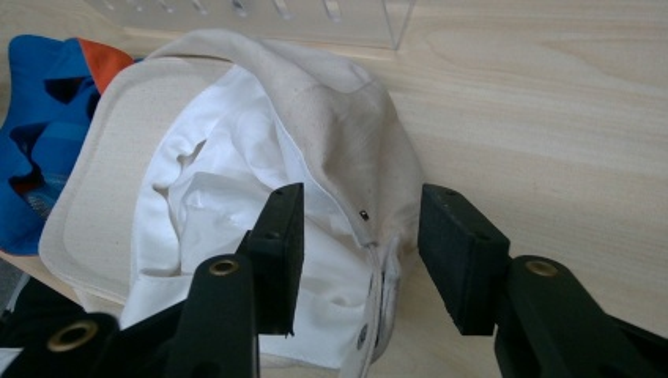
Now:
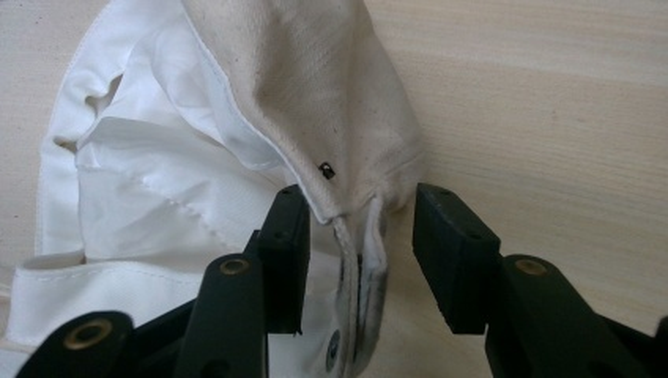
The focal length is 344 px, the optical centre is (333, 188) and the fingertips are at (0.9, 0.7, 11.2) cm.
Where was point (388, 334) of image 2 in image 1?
[402, 357]
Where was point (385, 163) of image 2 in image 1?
[402, 214]
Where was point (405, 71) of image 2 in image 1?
[420, 148]
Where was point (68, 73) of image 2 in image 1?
[166, 137]
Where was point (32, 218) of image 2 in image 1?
[128, 244]
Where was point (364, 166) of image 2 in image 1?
[388, 215]
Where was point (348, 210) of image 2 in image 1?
[377, 242]
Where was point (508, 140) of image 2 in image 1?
[499, 204]
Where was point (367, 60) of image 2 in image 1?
[392, 141]
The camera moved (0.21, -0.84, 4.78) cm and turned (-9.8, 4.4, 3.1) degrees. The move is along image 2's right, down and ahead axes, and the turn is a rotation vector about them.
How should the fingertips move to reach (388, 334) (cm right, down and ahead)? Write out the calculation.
In image 1: (402, 357)
Lens distortion: small
Corrected for the turn = (402, 357) rotated by (9.8, -4.4, -3.1) degrees = (378, 285)
Shift in y = 285 - 334 = -49 px
Pixels from centre = 285 - 188 = 97 px
Depth = (focal length * move down - pixels from centre * move ahead) / shift = (344 * (-0.84) - 97 * 4.78) / (-49) = (-288.96 - 463.66) / (-49) = -752.62 / (-49) = 15.4 cm
Right of the camera = (x - centre x) * depth / focal length = (388 - 333) * 15.4 / 344 = 2.5 cm
Down from the camera = (y - centre y) * depth / focal length = (334 - 188) * 15.4 / 344 = 6.5 cm
From the fingertips = (right, down, depth) - fingertips = (2.5, 6.5, 15.4) - (0.9, 0.7, 11.2) = (1.6, 5.8, 4.2) cm
Is that point where the fingertips would close? no
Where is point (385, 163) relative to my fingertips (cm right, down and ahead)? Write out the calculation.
In image 1: (402, 214)
Lens distortion: small, but the point shifts too little to triangulate reliably
Depth ~ 10.6 cm
Right of the camera = (x - centre x) * depth / focal length = (385 - 333) * 10.6 / 344 = 1.6 cm
Down from the camera = (y - centre y) * depth / focal length = (163 - 188) * 10.6 / 344 = -0.8 cm
From the fingertips = (right, down, depth) - fingertips = (1.6, -0.8, 10.6) - (0.9, 0.7, 11.2) = (0.7, -1.5, -0.6) cm
Is that point where the fingertips would close? maybe
